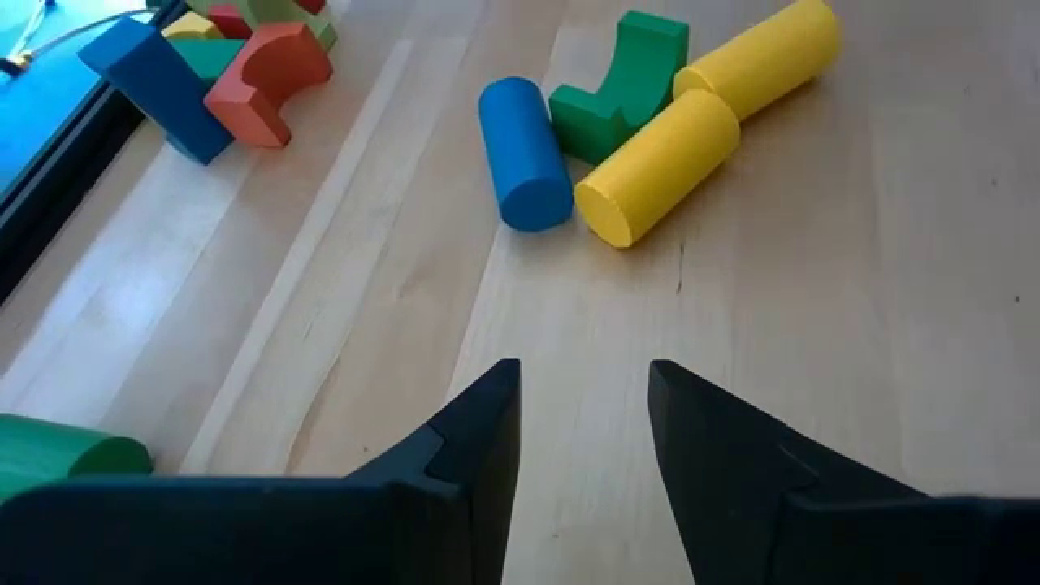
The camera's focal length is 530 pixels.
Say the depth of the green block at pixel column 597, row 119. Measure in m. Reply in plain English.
In this image, the depth of the green block at pixel column 597, row 119 is roughly 0.202m.

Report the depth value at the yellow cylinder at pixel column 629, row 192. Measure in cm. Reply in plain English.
The z-distance from the camera to the yellow cylinder at pixel column 629, row 192 is 18.0cm.

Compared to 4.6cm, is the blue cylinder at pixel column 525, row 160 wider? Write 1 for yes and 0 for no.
0

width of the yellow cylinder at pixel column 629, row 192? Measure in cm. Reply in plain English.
The true width of the yellow cylinder at pixel column 629, row 192 is 2.8cm.

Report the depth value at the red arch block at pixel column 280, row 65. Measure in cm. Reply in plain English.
Looking through the camera, the red arch block at pixel column 280, row 65 is about 27.6cm away.

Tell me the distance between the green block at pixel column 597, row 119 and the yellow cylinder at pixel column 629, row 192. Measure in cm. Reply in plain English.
Between the green block at pixel column 597, row 119 and the yellow cylinder at pixel column 629, row 192, the distance is 4.0cm.

